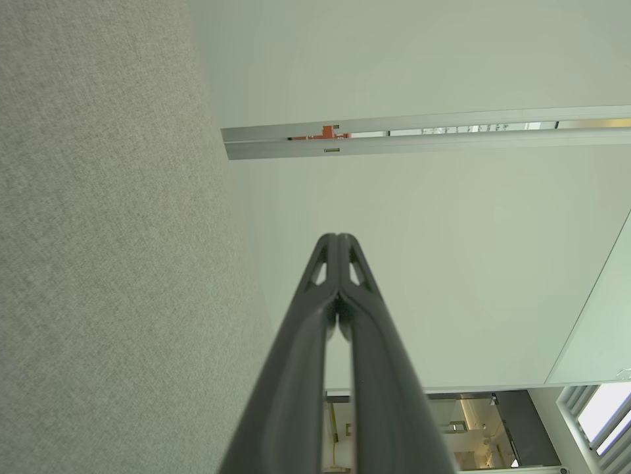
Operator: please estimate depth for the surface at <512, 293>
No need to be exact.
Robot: Around 902 mm.
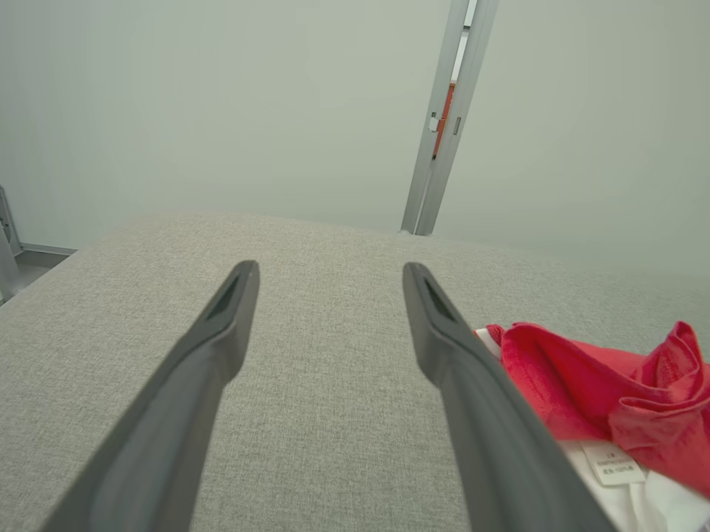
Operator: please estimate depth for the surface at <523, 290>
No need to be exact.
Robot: Around 417 mm.
